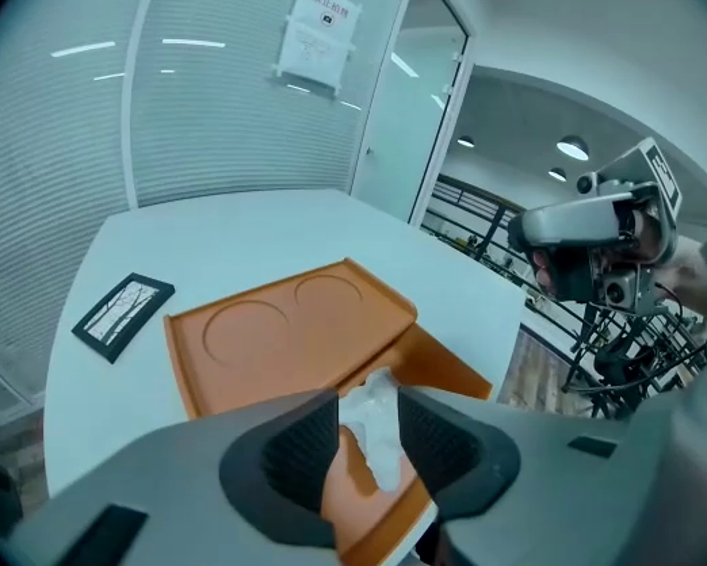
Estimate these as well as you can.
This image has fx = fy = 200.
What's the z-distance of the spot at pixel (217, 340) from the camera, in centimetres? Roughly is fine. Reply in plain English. By my estimate, the spot at pixel (217, 340) is 17cm from the camera.
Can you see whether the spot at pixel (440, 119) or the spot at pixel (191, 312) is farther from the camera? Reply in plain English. Depth comparison of the spot at pixel (440, 119) and the spot at pixel (191, 312): the farther is the spot at pixel (440, 119).
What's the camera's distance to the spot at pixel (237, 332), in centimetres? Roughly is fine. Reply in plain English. The camera sees the spot at pixel (237, 332) at a depth of 18cm.
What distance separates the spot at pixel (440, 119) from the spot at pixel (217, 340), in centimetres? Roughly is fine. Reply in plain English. A string stretched from the spot at pixel (440, 119) to the spot at pixel (217, 340) would measure 217cm.
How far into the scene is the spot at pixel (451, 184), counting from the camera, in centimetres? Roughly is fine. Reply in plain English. Seen from the camera, the spot at pixel (451, 184) lies at a depth of 183cm.
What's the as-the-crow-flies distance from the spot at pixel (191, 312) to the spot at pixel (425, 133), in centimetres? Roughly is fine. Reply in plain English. The straight-line distance between the spot at pixel (191, 312) and the spot at pixel (425, 133) is 197cm.
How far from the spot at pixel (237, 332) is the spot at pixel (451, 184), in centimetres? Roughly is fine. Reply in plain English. distance from the spot at pixel (451, 184) to the spot at pixel (237, 332) is roughly 225cm
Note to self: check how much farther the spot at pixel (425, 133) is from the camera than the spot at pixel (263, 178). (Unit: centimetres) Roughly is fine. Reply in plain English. The depth gap between the spot at pixel (263, 178) and the farther spot at pixel (425, 133) is 61cm.
